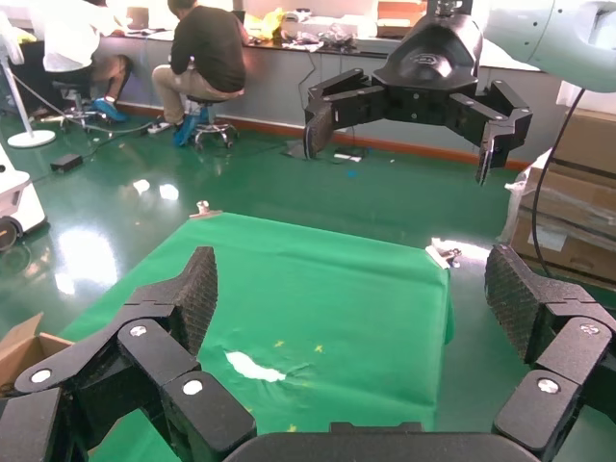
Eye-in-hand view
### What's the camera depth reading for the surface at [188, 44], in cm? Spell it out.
Two hundred ninety-one centimetres

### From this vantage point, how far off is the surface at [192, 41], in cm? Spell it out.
Two hundred eighty-nine centimetres

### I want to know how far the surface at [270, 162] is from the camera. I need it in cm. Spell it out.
Three hundred thirty centimetres

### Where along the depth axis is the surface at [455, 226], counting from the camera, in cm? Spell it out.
Two hundred forty-seven centimetres

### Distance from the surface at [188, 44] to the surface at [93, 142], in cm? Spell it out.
One hundred thirty-one centimetres

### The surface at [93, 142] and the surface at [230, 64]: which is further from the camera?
The surface at [93, 142]

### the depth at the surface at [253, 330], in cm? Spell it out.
Sixty-nine centimetres

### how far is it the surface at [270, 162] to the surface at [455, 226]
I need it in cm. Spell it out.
One hundred fifty-two centimetres

